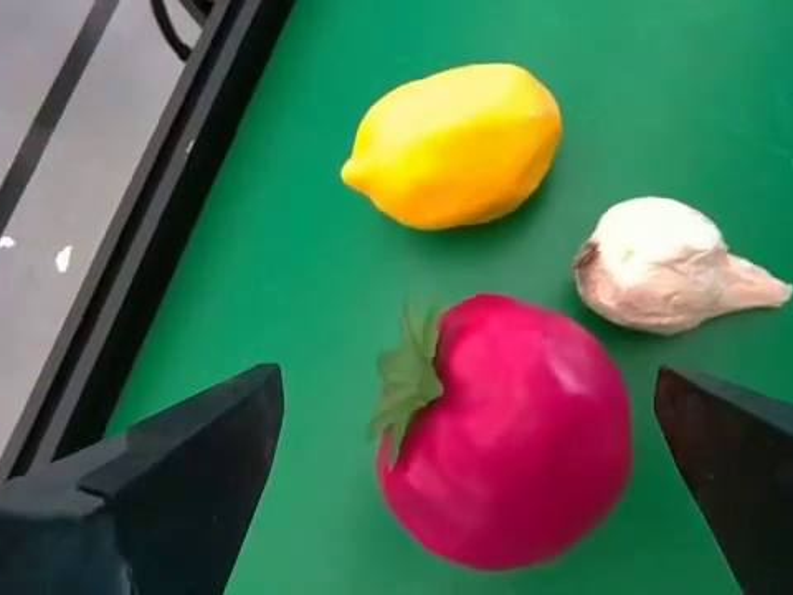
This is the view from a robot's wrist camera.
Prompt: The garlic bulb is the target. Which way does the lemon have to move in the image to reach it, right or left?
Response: right

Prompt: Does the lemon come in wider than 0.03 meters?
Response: yes

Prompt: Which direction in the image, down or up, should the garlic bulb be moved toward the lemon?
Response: up

